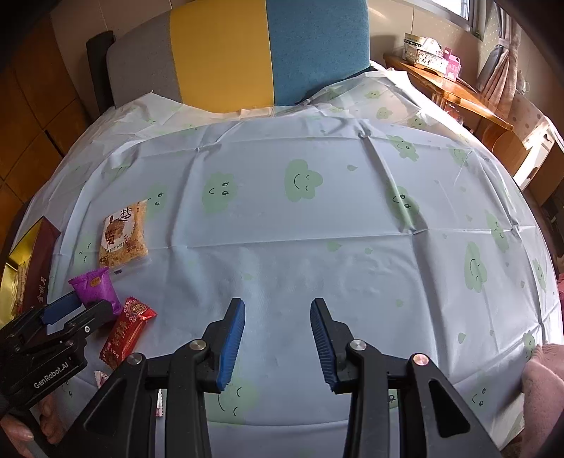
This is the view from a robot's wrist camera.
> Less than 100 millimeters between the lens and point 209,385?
yes
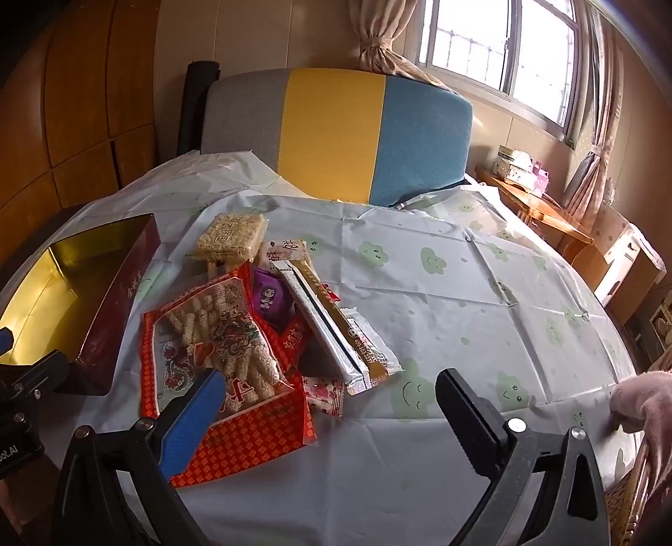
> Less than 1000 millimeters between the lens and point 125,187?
yes
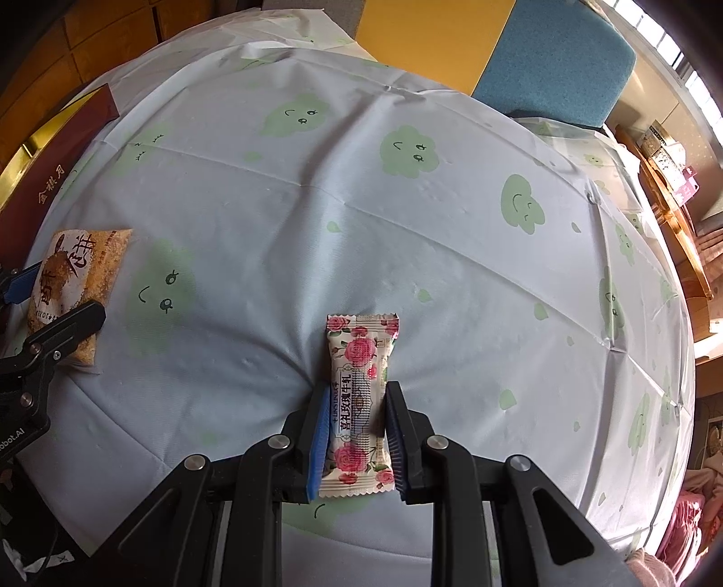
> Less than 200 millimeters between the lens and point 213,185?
yes
